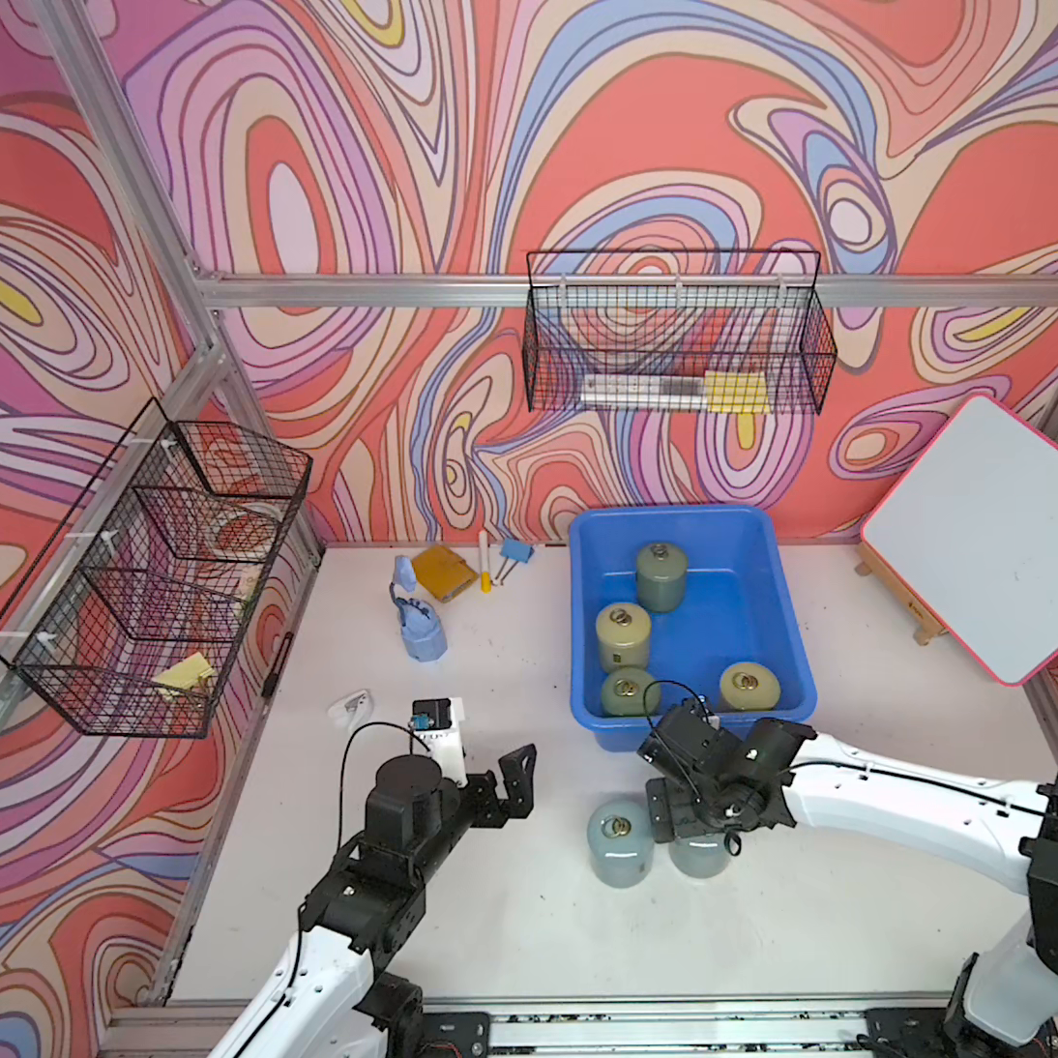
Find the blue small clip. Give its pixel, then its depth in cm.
(514, 552), 121.5 cm
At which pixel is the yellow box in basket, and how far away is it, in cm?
(726, 392), 83.6 cm
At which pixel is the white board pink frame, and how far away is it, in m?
(1004, 563), 0.988 m
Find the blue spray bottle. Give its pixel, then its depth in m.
(421, 632), 1.023 m
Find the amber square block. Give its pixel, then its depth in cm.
(445, 573), 116.8 cm
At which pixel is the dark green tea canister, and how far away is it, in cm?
(662, 567), 108.6 cm
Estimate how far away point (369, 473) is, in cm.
115.0
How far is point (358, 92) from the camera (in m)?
0.770
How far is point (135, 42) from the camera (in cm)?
72.5
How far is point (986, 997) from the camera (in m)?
0.607
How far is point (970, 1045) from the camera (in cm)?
65.1
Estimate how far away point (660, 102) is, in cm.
78.4
